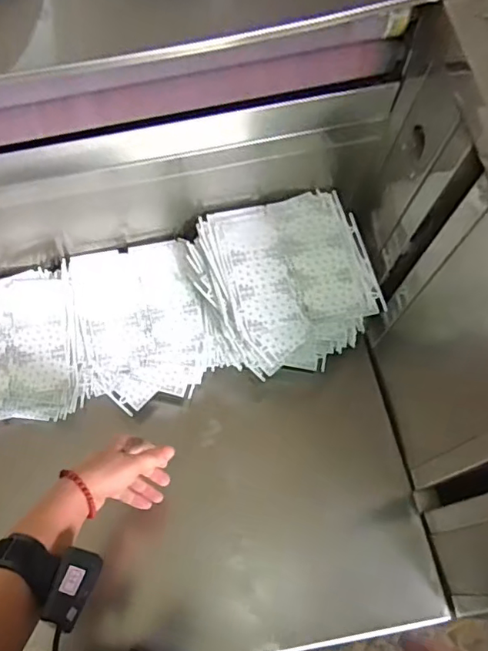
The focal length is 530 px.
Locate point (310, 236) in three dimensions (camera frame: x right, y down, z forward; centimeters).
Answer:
(7.9, -10.5, 79.5)

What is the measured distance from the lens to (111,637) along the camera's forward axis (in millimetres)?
805

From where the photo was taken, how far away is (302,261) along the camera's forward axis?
0.78 metres

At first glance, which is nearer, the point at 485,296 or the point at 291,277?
the point at 485,296

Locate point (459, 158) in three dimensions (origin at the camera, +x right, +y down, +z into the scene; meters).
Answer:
(0.203, -0.149, 0.636)

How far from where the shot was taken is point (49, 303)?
755 mm

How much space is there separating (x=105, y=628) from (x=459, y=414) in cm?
65.4

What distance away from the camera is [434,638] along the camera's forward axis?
3.899 ft

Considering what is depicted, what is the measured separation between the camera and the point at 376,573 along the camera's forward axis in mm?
725

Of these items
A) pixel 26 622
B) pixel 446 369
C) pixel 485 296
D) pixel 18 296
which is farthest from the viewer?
pixel 18 296

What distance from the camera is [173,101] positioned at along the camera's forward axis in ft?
2.23

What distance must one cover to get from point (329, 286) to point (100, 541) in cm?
53.6

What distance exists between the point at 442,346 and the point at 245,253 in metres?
0.27

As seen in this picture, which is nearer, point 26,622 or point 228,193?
point 26,622

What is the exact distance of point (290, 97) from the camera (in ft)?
2.35

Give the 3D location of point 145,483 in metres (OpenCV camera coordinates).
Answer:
(-0.114, 0.180, 0.571)

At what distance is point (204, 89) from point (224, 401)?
1.296 feet

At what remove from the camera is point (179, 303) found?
0.77 metres

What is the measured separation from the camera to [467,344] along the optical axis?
642 millimetres

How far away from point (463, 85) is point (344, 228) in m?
0.21

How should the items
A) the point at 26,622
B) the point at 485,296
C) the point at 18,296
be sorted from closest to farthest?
1. the point at 26,622
2. the point at 485,296
3. the point at 18,296

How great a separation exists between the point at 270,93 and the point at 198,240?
18.4 cm

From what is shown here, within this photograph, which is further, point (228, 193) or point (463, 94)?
point (228, 193)
